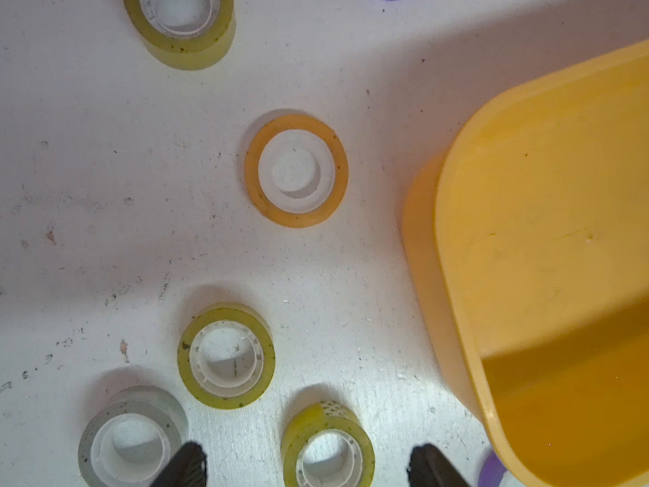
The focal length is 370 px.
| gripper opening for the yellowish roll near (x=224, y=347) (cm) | 5 |
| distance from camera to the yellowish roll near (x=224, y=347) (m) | 0.20 |
